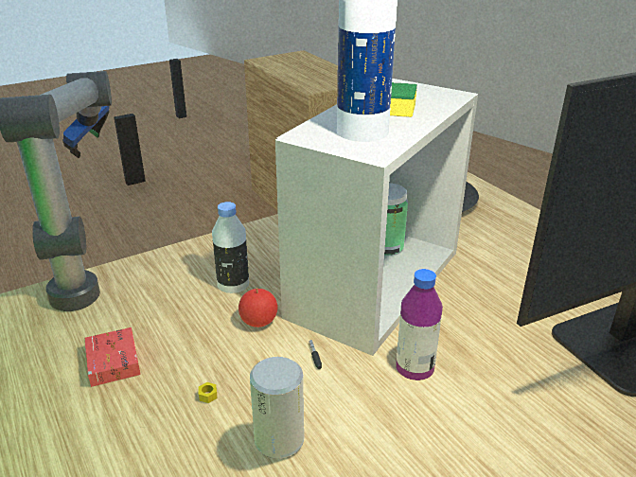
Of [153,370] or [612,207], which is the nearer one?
[612,207]

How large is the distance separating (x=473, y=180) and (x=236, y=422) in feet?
2.946

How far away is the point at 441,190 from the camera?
1.159m

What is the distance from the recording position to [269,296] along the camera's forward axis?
1.014 meters

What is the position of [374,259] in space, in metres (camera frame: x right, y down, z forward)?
(0.080, 0.030, 0.884)

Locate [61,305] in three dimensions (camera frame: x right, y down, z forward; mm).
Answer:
(-434, 113, 1056)

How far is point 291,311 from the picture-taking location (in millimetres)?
1030

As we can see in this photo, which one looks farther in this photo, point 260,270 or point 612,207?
point 260,270

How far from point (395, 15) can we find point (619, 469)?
0.649 metres

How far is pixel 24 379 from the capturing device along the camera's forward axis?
0.928m

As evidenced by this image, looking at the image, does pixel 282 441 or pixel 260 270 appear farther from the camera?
pixel 260 270

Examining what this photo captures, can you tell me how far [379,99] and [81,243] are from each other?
0.542 m

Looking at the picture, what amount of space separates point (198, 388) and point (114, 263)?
40.5cm

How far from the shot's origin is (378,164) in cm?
81.5

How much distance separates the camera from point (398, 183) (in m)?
1.202

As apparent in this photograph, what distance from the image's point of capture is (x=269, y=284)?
1136 millimetres

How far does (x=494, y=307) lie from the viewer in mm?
1079
